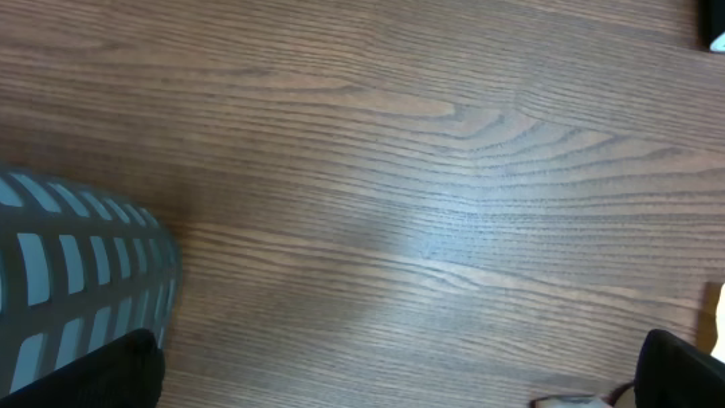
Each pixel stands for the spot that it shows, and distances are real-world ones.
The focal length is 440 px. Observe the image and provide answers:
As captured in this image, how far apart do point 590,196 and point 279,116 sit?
0.824ft

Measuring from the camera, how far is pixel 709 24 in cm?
34.4

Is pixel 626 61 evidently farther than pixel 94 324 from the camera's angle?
Yes

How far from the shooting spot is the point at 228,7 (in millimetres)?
341

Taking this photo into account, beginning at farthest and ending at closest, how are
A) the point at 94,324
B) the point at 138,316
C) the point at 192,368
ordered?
the point at 192,368 > the point at 138,316 > the point at 94,324

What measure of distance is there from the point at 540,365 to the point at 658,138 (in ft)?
0.670

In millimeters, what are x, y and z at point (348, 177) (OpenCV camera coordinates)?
(-10, -20, 337)

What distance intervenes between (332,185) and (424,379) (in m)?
0.164

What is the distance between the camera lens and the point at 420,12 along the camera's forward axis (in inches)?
13.49

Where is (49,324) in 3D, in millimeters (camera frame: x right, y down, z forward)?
(-113, 43, 159)

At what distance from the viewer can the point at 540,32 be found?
34.3cm

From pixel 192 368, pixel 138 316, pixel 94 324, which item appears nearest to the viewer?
pixel 94 324

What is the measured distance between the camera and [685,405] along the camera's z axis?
76 mm

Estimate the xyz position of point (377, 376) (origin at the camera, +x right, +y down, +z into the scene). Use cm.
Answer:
(1.2, 13.1, 33.1)

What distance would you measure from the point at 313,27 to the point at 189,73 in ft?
0.333

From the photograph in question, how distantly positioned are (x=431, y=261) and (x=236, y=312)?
0.500 ft

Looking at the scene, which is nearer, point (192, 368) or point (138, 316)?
point (138, 316)

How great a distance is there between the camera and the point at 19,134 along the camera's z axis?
1.103 feet

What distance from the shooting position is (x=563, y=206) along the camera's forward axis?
33.7 centimetres

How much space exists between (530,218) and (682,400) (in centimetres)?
27.1

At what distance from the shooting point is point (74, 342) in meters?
0.175

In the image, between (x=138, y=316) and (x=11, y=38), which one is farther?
(x=11, y=38)

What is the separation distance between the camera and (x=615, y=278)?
33.5 cm
